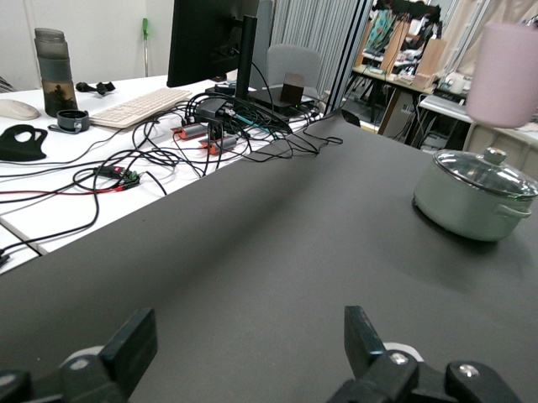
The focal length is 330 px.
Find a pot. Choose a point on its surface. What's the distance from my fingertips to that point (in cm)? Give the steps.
Where the fingertips would meet: at (251, 328), depth: about 16.4 cm
Pot: at (474, 197), depth: about 70.9 cm
Forward = object depth - fingertip depth = 70.9 - 16.4 = 54.5 cm
Right of the fingertips: about 45.5 cm
Down from the fingertips: about -7.8 cm
Straight-line distance = sqrt(forward^2 + right^2 + down^2) = sqrt(54.5^2 + 45.5^2 + (-7.8)^2) = 71.4 cm
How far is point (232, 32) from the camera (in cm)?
98.1
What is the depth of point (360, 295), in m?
0.552
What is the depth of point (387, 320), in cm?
51.9
